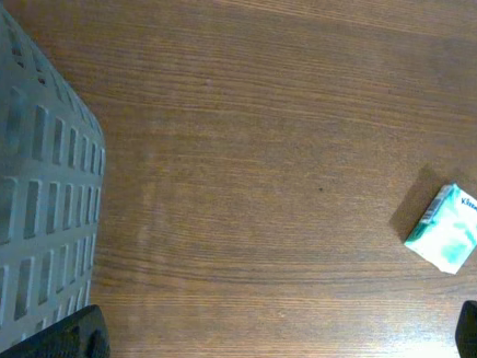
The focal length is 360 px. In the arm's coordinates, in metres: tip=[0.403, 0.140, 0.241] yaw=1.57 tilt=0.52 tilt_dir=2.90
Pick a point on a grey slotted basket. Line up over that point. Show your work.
Grey slotted basket: at (19, 153)
Where the gripper would land: (248, 244)
Gap right in the image ≈ -0.104 m
Gap up in the image ≈ 0.053 m
Image right, in the arm's axes = (cos(yaw), sin(yaw)) = (cos(1.57), sin(1.57)) = (0.001, 1.000)
Image up, in the arm's axes = (-sin(yaw), cos(yaw)) = (-1.000, 0.001)
Move = gap right × image right + gap up × image up = -0.104 × (0.001, 1.000) + 0.053 × (-1.000, 0.001) = (-0.053, -0.104) m
Target = tip + move = (0.403, 0.140) + (-0.053, -0.104) = (0.350, 0.036) m
Distance to move = √((-0.053)² + (-0.104)²) = 0.117 m
Lined up already (within 0.02 m)? 0.117 ≥ 0.02, so no
